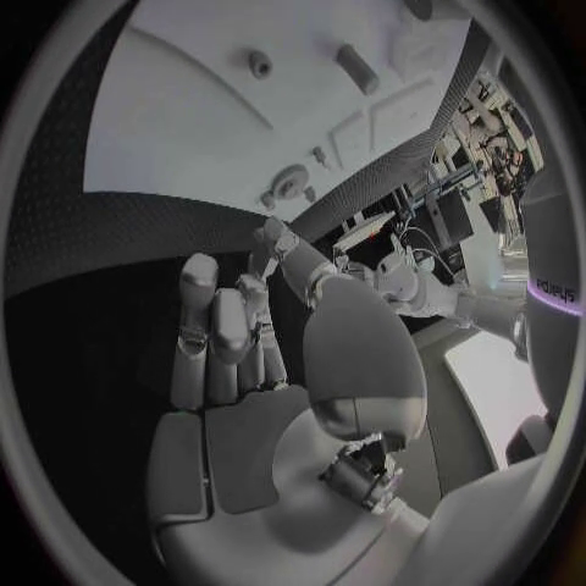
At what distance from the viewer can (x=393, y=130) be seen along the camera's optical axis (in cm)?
19.2

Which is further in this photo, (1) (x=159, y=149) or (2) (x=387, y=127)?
(2) (x=387, y=127)

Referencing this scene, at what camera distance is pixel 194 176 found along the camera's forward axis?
139 mm

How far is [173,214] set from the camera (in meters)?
0.167

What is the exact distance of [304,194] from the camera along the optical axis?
0.302m

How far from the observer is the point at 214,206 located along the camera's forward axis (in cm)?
20.3

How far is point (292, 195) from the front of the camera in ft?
0.788

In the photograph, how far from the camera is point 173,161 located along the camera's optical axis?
10.9cm

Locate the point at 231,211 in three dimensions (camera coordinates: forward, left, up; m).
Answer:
(0.238, 0.089, 0.101)

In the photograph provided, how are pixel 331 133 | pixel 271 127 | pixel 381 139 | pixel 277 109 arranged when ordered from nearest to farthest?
pixel 277 109, pixel 271 127, pixel 331 133, pixel 381 139

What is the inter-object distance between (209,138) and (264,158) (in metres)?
0.075

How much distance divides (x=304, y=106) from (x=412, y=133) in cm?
26.9

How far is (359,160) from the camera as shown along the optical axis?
0.258 m

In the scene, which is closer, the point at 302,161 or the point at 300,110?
the point at 300,110

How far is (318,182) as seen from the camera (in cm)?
28.2

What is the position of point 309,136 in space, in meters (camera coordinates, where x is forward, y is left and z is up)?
(0.165, -0.025, 0.151)

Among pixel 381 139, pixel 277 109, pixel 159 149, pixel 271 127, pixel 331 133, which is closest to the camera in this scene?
pixel 159 149

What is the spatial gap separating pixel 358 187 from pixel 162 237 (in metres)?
0.461

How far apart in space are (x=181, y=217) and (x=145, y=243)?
62mm

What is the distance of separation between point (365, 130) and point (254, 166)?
0.535 feet

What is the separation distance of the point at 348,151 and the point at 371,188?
1.005 ft

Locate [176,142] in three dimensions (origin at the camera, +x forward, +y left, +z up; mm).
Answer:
(95, 92, 98)

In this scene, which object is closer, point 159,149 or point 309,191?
point 159,149
